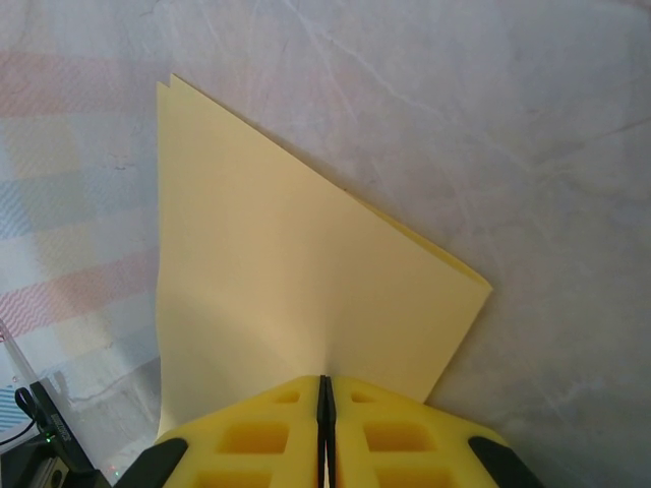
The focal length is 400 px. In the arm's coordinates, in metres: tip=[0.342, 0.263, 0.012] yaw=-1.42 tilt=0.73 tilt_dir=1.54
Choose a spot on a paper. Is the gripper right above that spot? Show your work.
Paper: at (286, 264)
Spot straight below the gripper: (332, 391)
Gap right in the image ≈ -0.014 m
Gap up in the image ≈ 0.029 m
Image right, in the arm's axes = (cos(yaw), sin(yaw)) = (cos(-1.42), sin(-1.42)) = (0.150, -0.989)
Image up, in the arm's axes = (-sin(yaw), cos(yaw)) = (0.989, 0.150)
Move = gap right × image right + gap up × image up = -0.014 × (0.150, -0.989) + 0.029 × (0.989, 0.150) = (0.027, 0.018) m
New position = tip + move = (0.342, 0.263) + (0.027, 0.018) = (0.369, 0.281) m
Distance to move = √(0.027² + 0.018²) = 0.032 m
Lined up (within 0.02 m)? 0.032 ≥ 0.02, so no
